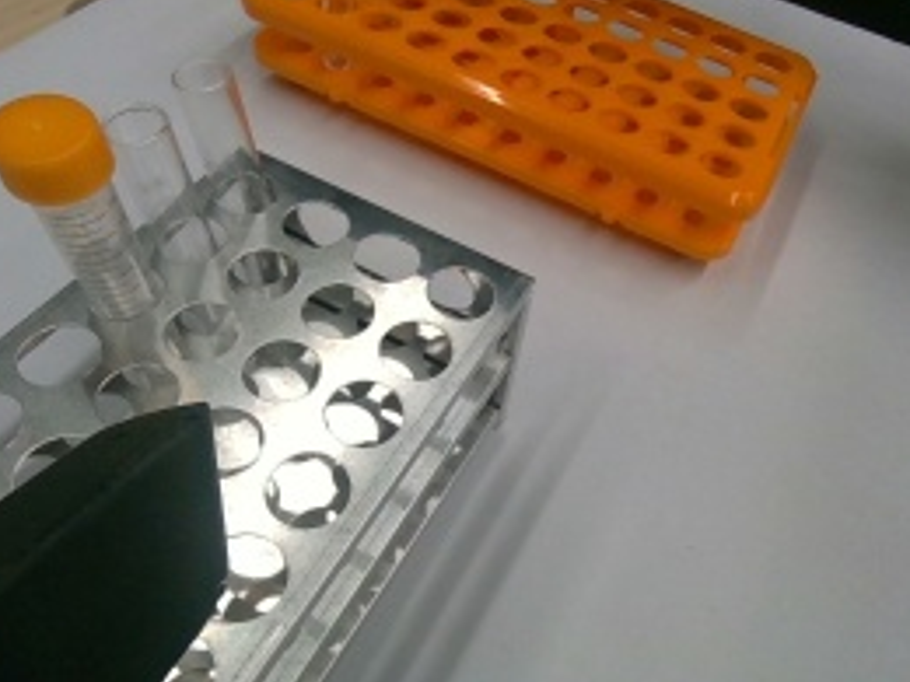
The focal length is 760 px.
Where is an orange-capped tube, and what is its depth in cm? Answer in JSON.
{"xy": [43, 141], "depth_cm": 14.6}
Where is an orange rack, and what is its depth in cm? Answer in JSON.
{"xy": [530, 64], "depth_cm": 32.3}
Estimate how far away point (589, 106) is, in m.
0.31
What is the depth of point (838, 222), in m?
0.37
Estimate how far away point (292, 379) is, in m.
0.19
